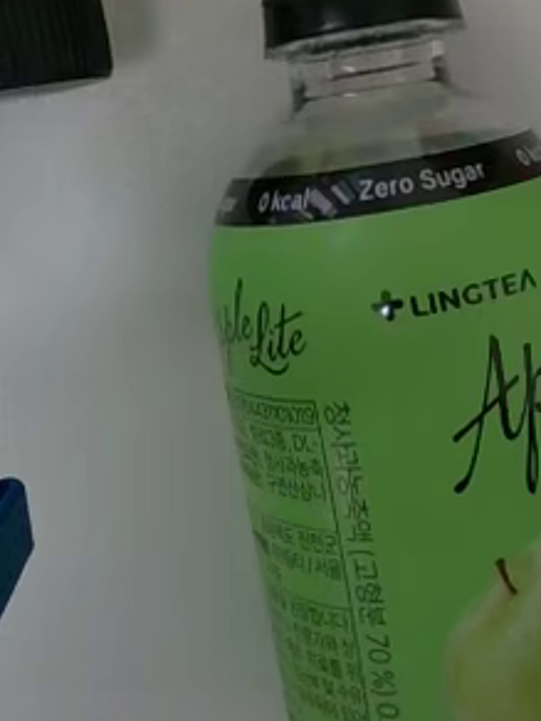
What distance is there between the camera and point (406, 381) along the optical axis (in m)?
0.132

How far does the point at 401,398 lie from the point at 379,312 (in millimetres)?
12

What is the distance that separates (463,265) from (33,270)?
0.093 meters

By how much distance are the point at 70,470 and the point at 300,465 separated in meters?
0.071

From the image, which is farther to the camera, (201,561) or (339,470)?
(201,561)

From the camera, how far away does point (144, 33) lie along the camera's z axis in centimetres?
17.9

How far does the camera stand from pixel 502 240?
13.0 cm

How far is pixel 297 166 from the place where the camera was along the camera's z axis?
138 mm

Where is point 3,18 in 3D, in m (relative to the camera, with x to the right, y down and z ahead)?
(-0.038, -0.049, 0.137)

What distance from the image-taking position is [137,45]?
0.180 metres

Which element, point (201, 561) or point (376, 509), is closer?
point (376, 509)

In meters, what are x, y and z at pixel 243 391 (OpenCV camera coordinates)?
(-0.004, 0.004, 0.149)

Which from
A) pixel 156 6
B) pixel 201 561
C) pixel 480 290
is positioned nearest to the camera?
pixel 480 290

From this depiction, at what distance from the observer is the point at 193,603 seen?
0.207m

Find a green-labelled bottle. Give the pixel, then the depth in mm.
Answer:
[440,512], 137 mm

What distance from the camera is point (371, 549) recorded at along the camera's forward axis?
0.141 m

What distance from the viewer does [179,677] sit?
0.211m
